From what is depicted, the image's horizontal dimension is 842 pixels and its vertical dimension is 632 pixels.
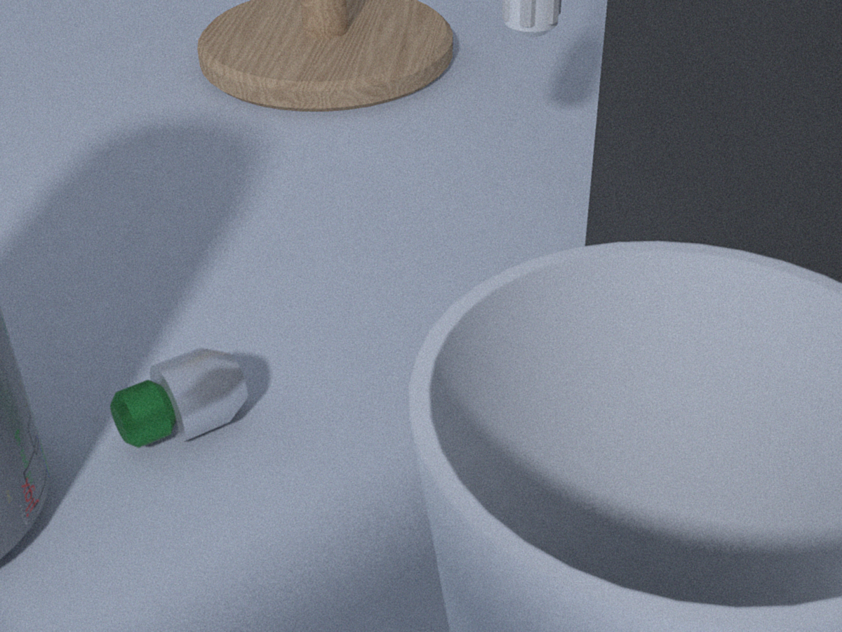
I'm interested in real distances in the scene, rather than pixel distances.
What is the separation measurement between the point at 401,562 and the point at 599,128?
5.91 inches

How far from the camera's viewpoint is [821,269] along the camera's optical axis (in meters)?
0.235

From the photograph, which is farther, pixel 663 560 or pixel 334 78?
pixel 334 78

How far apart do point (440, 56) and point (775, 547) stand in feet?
1.077

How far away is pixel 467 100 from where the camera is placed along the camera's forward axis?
18.73 inches

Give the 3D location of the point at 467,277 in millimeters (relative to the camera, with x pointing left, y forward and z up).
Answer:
(-16, 367, 13)

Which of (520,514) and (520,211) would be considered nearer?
(520,514)

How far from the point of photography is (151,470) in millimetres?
295

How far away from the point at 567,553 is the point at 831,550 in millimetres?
53

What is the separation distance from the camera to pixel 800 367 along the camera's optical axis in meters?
0.190

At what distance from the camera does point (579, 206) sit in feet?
1.322

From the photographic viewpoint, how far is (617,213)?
335 mm

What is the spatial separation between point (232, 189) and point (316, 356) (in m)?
0.110

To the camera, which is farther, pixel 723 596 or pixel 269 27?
pixel 269 27

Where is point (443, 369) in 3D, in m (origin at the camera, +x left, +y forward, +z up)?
(-0.004, 0.172, -0.008)

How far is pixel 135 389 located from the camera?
292mm

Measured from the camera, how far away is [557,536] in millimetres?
219
